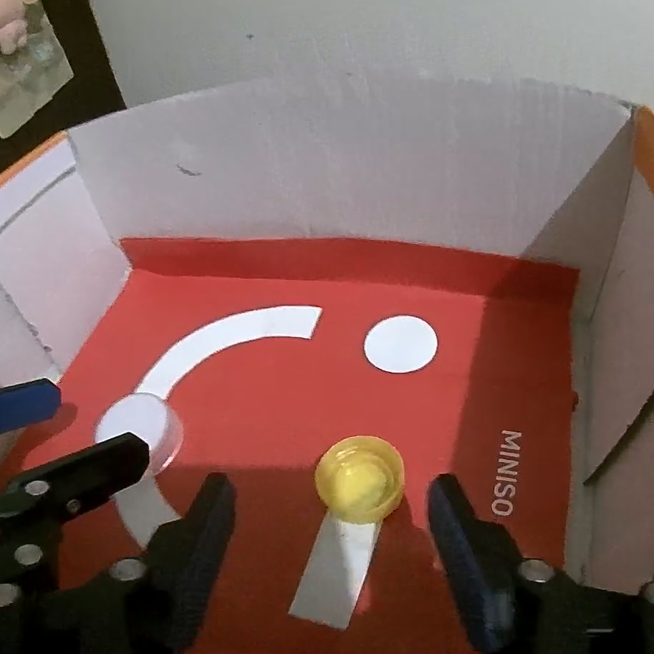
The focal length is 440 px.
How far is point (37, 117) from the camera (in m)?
0.912
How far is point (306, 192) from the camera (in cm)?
19.2
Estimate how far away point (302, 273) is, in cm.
22.7
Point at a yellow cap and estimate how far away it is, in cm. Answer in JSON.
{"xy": [361, 471], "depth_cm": 15.3}
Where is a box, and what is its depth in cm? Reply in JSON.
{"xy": [640, 381], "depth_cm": 11.2}
